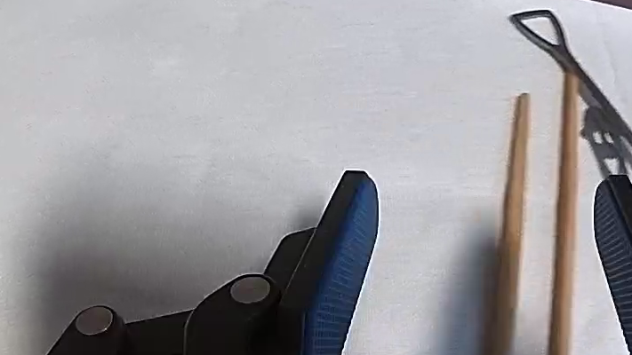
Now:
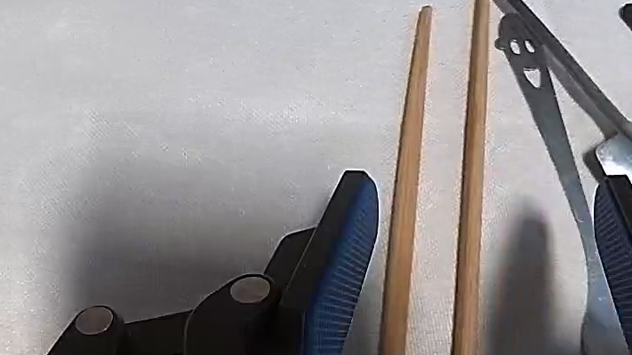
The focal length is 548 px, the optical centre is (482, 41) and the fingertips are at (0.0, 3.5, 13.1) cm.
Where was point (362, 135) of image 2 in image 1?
[461, 208]
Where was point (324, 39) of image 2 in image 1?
[424, 114]
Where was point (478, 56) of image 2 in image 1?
[568, 144]
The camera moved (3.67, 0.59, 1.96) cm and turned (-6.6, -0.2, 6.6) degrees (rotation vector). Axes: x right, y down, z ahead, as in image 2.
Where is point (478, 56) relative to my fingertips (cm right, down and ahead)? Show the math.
Same point in image 1: (568, 144)
Lens distortion: small
Without the rotation = (568, 144) rotated by (6.6, 0.2, -6.6) degrees = (576, 69)
Parallax in x = 576 − 478 = 98 px
Pixels from centre = 576 − 482 = 94 px
Depth = (focal length × move right − pixels from centre × move ahead) ÷ parallax = (548 × 3.67 − 94 × 1.96) ÷ 98 = (2011.16 − 184.24) ÷ 98 = 1826.92 ÷ 98 = 18.6 cm
Right of the camera = (x − centre x) × depth ÷ focal length = (478 − 482) × 18.6 ÷ 548 = -0.1 cm
Down from the camera = (y − centre y) × depth ÷ focal length = (56 − 41) × 18.6 ÷ 548 = 0.5 cm
Offset = (right, down, depth) − fingertips = (-0.1, 0.5, 18.6) − (0.0, 3.5, 13.1) = (-0.1, -3.0, 5.5) cm
Is that point where the fingertips would close? no
